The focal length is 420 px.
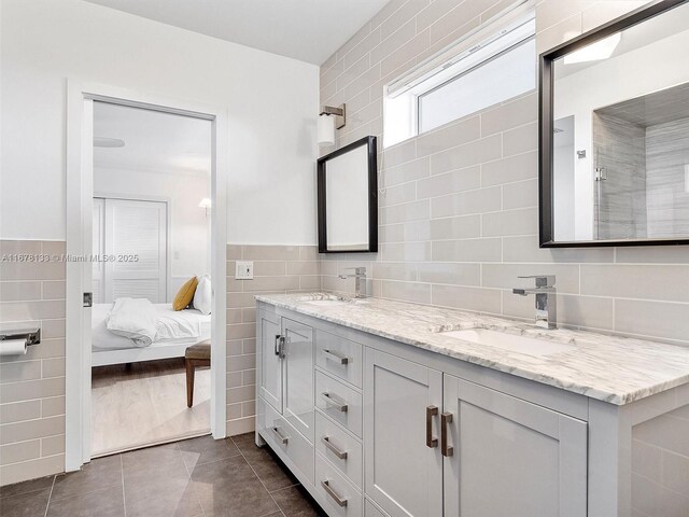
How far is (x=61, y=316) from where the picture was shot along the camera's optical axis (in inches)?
86.3

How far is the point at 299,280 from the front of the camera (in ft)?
9.54

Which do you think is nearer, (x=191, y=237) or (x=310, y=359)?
(x=310, y=359)

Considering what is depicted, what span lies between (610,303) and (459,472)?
2.30 ft

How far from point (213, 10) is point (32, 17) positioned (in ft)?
2.96

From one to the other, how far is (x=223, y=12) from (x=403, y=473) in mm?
2470

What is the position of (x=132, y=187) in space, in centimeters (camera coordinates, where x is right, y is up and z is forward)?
(-293, 98, 581)

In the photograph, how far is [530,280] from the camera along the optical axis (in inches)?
61.7

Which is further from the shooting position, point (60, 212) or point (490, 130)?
point (60, 212)

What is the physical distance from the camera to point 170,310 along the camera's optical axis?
15.5 feet

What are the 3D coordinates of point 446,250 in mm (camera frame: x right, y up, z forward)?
(465, 37, 1919)

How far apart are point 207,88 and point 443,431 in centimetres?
240

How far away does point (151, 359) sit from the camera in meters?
3.95

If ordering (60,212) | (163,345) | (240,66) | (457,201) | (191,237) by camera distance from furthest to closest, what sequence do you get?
(191,237) → (163,345) → (240,66) → (60,212) → (457,201)

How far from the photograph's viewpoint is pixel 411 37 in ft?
7.05

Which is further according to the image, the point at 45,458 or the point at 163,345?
the point at 163,345

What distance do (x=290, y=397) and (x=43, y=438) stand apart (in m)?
1.30

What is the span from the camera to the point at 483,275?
1729mm

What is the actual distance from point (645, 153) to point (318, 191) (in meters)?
2.05

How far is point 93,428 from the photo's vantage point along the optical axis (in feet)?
9.00

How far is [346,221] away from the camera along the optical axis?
8.64 ft

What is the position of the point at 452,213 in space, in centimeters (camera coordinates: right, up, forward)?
(48, 20, 188)

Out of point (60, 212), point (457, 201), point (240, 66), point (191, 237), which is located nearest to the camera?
point (457, 201)
